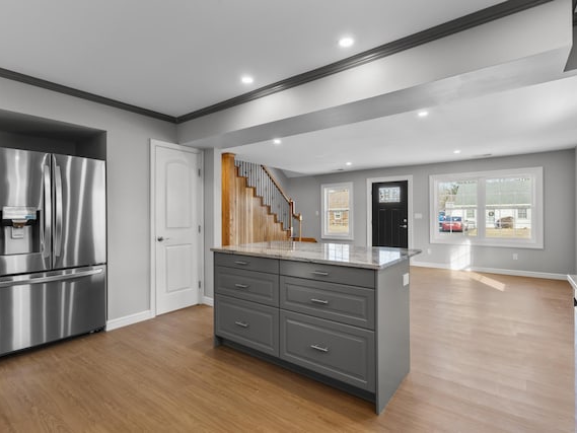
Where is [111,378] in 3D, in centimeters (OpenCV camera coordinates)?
(-138, 126, 243)

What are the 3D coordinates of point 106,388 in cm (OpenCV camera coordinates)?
(-133, 126, 229)

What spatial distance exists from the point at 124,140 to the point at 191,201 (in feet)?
3.58

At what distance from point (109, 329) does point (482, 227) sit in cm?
697

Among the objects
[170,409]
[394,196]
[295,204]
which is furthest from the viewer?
[295,204]

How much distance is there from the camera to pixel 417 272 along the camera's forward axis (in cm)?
663

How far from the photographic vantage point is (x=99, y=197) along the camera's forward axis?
3367 mm

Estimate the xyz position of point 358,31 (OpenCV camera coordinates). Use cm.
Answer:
(49, -128, 211)

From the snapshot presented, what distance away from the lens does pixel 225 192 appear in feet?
15.0

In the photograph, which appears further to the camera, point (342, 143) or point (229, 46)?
point (342, 143)

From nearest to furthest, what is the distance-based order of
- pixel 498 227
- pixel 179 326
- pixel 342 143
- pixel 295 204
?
pixel 179 326 → pixel 342 143 → pixel 498 227 → pixel 295 204

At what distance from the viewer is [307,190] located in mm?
9383

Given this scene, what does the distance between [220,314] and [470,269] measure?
5980 millimetres

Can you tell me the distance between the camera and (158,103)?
11.7ft

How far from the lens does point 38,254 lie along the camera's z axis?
2.96 meters

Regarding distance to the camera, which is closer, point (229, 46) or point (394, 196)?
point (229, 46)

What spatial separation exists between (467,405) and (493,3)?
2531 millimetres

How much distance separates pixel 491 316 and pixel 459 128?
8.31 feet

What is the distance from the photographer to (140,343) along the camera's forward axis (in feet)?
10.2

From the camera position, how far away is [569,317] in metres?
3.54

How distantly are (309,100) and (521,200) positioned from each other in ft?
18.6

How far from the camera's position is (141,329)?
3.50 m

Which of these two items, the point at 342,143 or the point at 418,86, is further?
the point at 342,143
